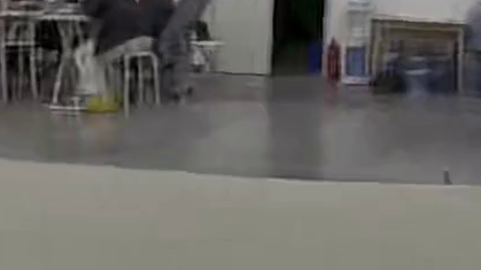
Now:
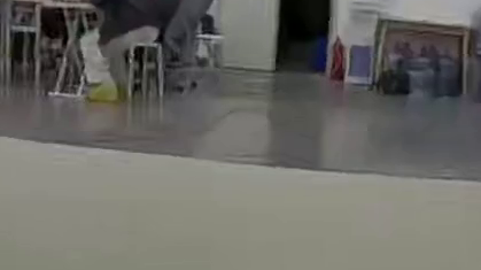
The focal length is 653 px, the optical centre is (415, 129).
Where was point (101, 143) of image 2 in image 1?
[99, 156]
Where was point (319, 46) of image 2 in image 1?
[314, 48]
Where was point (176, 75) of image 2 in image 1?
[171, 82]
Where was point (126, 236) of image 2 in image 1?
[126, 256]
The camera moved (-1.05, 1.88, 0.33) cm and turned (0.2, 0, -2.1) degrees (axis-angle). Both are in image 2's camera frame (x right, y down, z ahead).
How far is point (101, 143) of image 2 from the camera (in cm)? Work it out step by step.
Same point in image 1: (99, 156)
Lens distortion: too large to triangulate
Estimated depth ~ 354.9 cm
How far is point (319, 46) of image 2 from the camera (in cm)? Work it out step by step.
Same point in image 1: (314, 48)
Lens distortion: small
Without the rotation = (314, 48) rotated by (-0.2, 0, 2.1) degrees = (317, 47)
Parallax in x = 317 - 319 = -2 px, too small to triangulate
Estimated depth ~ 769.8 cm
